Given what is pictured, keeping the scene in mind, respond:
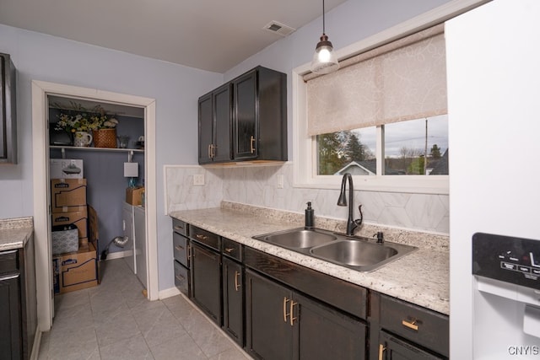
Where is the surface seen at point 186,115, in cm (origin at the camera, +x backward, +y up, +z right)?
(-297, 69, -90)

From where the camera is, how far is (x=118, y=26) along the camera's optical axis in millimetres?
2148

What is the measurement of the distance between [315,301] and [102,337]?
1.86m

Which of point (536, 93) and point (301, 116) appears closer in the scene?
point (536, 93)

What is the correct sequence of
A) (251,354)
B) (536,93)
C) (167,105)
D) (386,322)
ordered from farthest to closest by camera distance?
(167,105) > (251,354) > (386,322) > (536,93)

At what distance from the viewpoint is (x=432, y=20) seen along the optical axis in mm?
1427

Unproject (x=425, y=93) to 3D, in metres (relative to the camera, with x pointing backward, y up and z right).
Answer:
(-1.50, 0.47, 0.85)

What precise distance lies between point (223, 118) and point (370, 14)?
1.42 metres

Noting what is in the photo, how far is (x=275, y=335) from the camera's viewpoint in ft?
5.13

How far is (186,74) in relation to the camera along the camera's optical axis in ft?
9.72

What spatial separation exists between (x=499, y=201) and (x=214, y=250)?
5.94 ft

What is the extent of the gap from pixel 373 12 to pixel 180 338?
267 cm

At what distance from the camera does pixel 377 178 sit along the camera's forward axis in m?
1.83

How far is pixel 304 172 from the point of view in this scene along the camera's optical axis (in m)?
2.27

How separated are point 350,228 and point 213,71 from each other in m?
2.37

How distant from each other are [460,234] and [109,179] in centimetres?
443

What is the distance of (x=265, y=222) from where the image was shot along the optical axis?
7.61ft

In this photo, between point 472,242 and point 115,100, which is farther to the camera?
point 115,100

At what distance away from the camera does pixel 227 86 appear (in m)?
2.45

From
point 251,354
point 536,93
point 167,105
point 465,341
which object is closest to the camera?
point 536,93

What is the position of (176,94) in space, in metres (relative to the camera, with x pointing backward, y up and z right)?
(-2.91, 0.91, -0.98)

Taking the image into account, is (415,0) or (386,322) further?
(415,0)

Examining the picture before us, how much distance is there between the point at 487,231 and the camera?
2.21 feet
